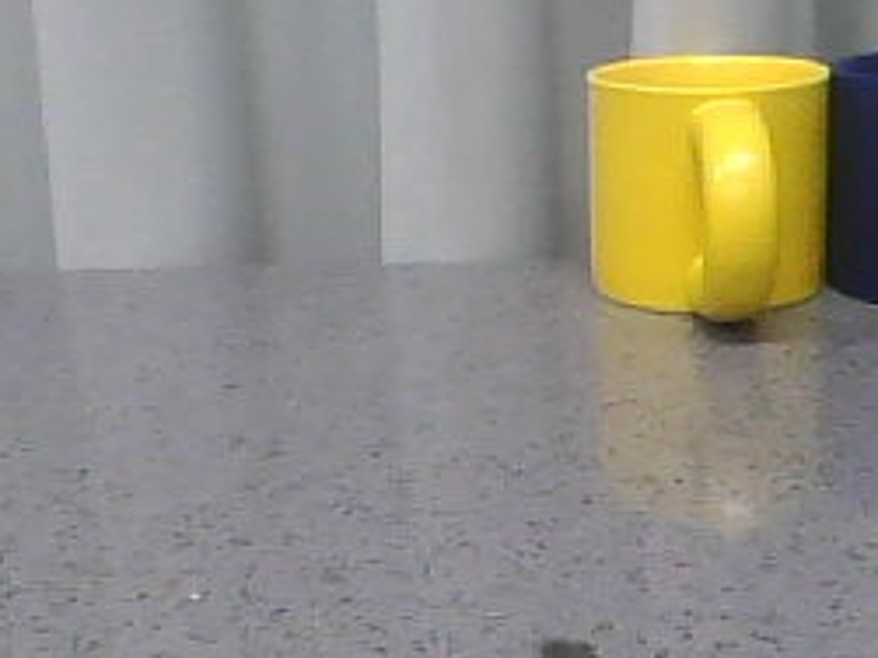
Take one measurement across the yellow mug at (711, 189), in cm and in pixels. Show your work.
Physical size ≈ 8.3 cm
Edges: (592, 189), (823, 189)
Apparent size = 823 − 592 = 231 px
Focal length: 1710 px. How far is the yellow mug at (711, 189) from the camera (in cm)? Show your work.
Depth = focal length × physical size / apparent size = 1710 × 8.3 / 231 = 61.4 cm
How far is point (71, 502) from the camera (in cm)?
45.7
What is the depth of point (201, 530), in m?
0.436
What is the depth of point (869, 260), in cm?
61.5
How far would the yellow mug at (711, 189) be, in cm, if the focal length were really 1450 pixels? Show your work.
Depth = focal length × physical size / apparent size = 1450 × 8.3 / 231 = 52.1 cm
